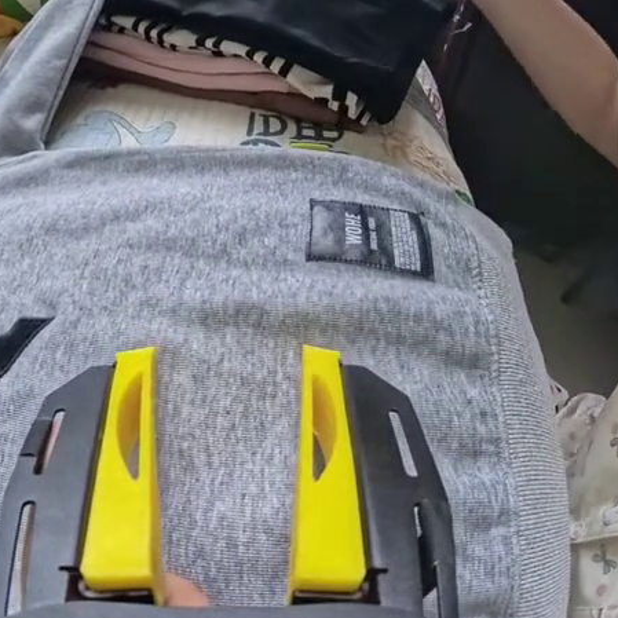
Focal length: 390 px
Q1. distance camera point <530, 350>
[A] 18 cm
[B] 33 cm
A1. B

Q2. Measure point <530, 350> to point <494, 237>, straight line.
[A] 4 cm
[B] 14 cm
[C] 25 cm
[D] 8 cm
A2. B

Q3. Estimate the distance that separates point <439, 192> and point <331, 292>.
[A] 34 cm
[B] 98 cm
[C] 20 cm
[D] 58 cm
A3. C

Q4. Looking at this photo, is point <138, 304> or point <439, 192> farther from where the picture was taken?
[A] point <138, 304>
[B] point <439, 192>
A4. B

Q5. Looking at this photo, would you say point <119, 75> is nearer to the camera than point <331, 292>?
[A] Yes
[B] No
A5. B

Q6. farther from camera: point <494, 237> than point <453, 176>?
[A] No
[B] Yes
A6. A

